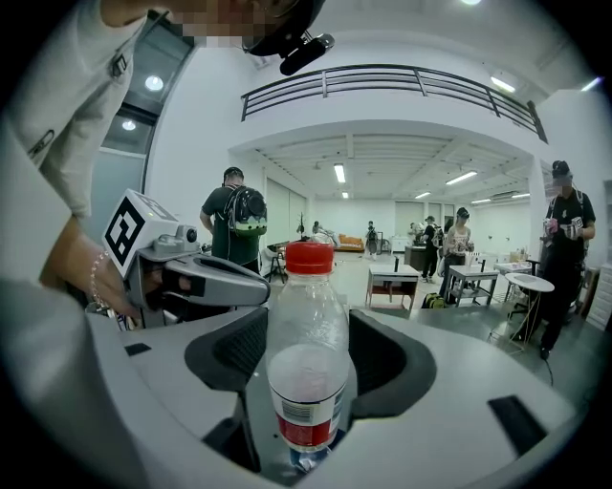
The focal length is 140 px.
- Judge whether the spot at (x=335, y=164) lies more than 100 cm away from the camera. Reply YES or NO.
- YES.
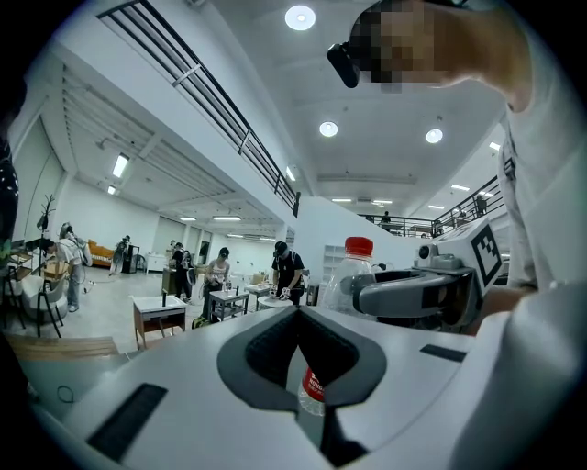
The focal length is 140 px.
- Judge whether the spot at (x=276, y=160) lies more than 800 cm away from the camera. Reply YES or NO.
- NO.
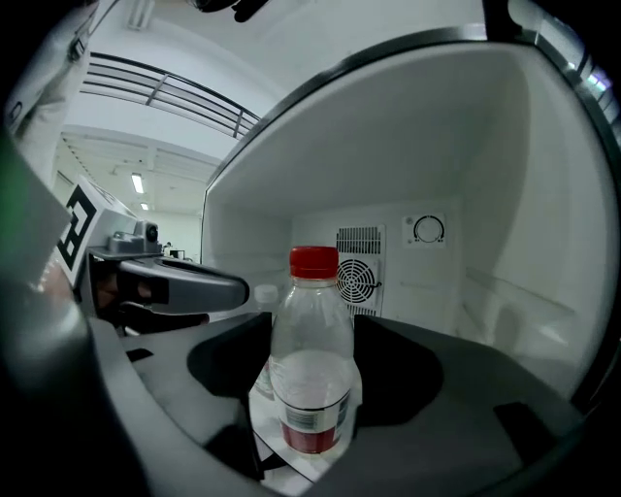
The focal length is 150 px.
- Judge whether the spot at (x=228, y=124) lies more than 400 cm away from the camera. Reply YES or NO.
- NO.
